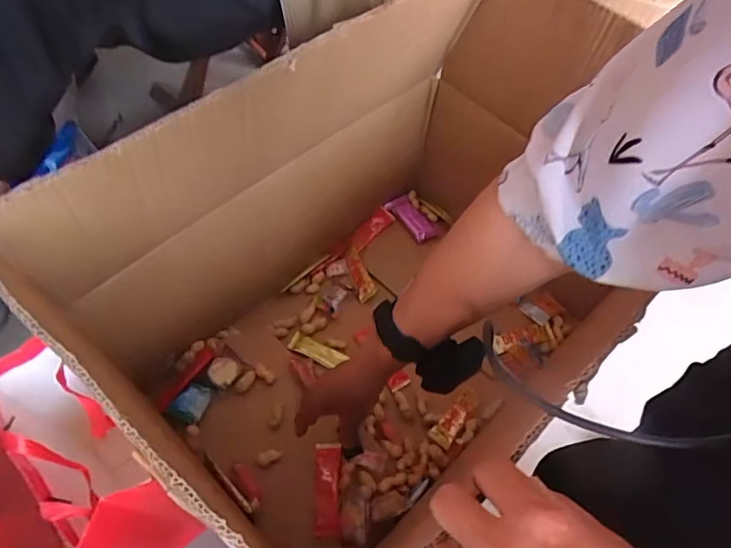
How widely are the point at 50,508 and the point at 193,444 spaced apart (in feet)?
0.82

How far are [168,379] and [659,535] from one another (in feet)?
1.90

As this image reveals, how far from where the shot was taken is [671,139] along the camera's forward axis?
218 mm

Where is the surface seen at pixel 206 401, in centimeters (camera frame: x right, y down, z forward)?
(-20.9, 16.9, 67.4)

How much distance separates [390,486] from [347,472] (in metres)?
0.06

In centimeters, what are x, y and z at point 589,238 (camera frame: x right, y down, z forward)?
(12.6, -2.0, 28.7)

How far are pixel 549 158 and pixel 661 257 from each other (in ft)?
0.26

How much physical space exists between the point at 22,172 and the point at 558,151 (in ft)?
1.70

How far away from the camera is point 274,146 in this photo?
1.773 ft

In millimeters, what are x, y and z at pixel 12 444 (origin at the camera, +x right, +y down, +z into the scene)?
(-294, 143, 429)

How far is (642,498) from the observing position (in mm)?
310

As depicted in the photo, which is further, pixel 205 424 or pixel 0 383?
pixel 205 424

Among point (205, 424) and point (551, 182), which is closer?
point (551, 182)

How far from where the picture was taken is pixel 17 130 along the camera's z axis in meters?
0.51

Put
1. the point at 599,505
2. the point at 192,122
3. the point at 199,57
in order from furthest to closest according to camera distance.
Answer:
the point at 199,57
the point at 192,122
the point at 599,505

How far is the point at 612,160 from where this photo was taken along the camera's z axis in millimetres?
247

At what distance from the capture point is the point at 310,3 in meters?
0.61

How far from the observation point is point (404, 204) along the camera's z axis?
85.9 centimetres

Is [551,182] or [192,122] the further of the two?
[192,122]

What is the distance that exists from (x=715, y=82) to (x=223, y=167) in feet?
1.38

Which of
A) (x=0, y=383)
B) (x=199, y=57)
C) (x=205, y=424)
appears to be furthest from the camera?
(x=205, y=424)

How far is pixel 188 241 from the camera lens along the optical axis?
0.64m

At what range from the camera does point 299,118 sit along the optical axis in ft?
1.75
